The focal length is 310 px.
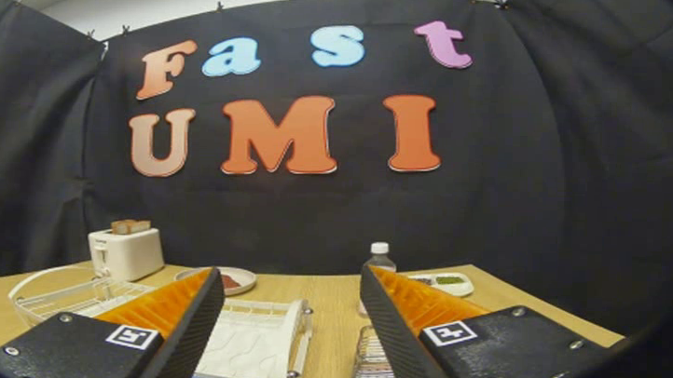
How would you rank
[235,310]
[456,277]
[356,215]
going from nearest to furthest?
[235,310]
[456,277]
[356,215]

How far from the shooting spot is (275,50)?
851 millimetres

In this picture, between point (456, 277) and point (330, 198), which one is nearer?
point (456, 277)

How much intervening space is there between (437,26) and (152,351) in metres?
1.099

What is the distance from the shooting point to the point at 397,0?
2.796 feet

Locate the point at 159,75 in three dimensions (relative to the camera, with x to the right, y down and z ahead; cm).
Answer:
(-60.4, -45.2, 86.4)

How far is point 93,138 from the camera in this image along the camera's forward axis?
859 millimetres

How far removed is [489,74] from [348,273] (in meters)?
0.813

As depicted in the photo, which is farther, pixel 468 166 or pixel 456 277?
pixel 468 166

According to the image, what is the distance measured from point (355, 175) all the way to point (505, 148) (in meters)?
0.473

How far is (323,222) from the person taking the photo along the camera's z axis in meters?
0.819

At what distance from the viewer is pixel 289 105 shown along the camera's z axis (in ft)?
2.752

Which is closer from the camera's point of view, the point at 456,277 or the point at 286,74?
the point at 456,277

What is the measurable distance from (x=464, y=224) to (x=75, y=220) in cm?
130.4

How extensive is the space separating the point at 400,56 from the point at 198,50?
675mm

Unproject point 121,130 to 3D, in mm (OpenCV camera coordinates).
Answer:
(-747, -227, 860)

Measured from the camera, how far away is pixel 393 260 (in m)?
0.810

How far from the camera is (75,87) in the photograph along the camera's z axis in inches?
31.70

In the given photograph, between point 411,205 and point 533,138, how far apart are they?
480 millimetres

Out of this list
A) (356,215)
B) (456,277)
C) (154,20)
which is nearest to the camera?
(456,277)

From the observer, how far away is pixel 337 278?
0.770m

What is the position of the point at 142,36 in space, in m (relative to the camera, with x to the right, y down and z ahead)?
(-0.743, -0.690, 0.877)

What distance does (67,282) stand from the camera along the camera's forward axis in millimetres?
507
